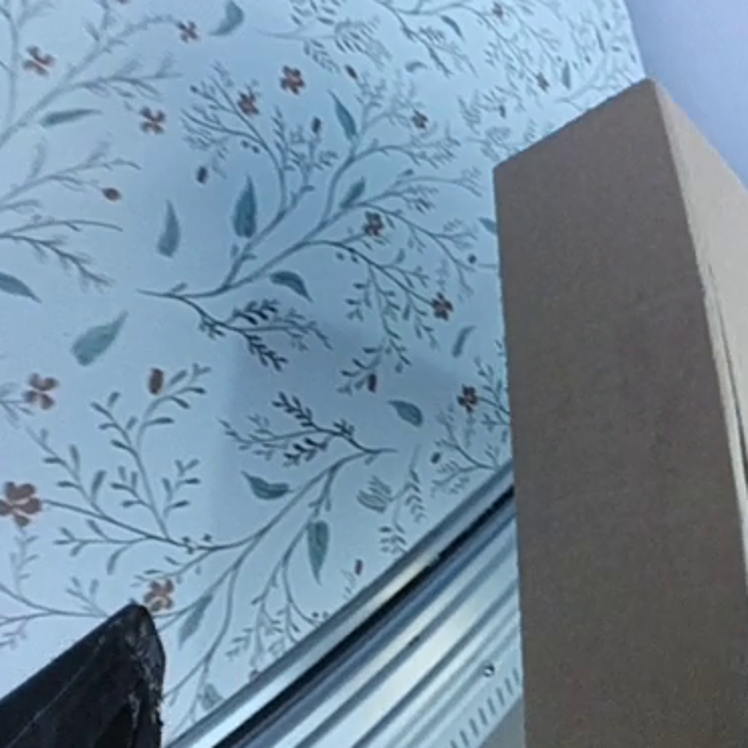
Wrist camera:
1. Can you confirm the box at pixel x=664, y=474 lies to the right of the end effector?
yes
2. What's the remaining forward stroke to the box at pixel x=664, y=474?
5.3 centimeters
